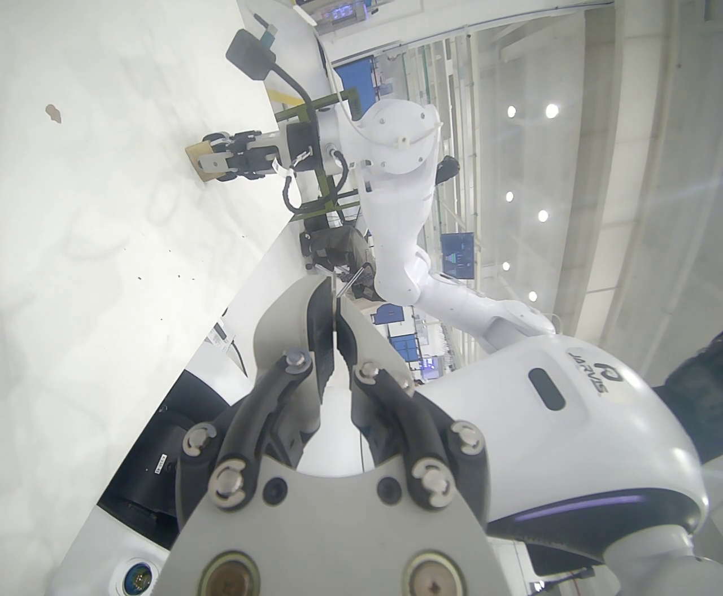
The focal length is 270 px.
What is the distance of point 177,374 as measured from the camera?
27.1cm

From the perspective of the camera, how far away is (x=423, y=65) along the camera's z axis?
13.686ft

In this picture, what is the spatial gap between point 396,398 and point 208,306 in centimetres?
31.3

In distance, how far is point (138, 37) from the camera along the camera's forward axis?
0.889ft

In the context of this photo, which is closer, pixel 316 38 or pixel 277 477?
pixel 277 477

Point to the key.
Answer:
[336, 285]

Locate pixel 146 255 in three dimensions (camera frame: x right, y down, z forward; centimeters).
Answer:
(-19.2, -4.4, 25.9)

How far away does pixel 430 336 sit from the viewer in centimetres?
478.0

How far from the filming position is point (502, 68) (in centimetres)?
379.5

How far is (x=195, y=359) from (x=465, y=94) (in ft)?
17.927

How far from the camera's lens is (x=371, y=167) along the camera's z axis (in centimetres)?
32.6

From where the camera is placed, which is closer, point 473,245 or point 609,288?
point 609,288

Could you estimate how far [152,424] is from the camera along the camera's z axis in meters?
0.598

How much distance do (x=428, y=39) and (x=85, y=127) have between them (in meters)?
5.393

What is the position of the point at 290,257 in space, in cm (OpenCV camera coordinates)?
(-43.4, -36.5, 225.4)

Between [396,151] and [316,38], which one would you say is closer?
[396,151]

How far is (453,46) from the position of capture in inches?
151.89

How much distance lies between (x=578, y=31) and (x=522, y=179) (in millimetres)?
1939
